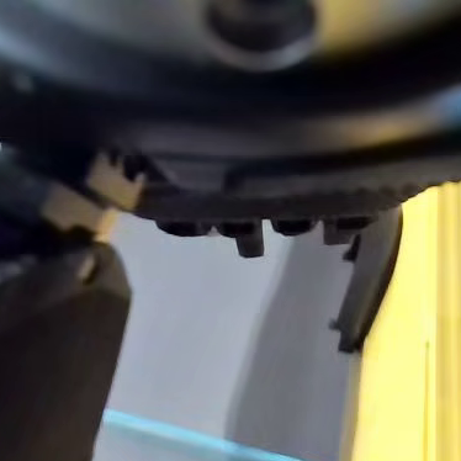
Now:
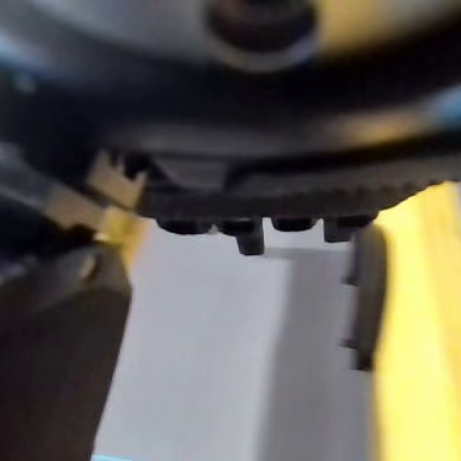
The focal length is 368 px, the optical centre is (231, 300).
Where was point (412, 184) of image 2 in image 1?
on the gripper
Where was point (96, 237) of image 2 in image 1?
on the gripper
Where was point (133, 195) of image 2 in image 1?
on the gripper
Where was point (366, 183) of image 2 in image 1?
on the gripper
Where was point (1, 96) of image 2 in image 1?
on the gripper
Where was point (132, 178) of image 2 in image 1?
on the gripper
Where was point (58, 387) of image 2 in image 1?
on the gripper
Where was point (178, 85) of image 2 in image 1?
on the gripper
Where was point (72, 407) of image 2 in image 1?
on the gripper
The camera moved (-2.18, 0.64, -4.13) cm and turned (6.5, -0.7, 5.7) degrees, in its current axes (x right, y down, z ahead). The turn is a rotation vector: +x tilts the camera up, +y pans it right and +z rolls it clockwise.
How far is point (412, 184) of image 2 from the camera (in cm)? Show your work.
In image 1: it moves with the camera, so can't triangulate
Estimated depth ≈ 6.4 cm
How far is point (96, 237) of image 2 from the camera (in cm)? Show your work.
In image 1: it moves with the camera, so can't triangulate
Estimated depth ≈ 6.5 cm
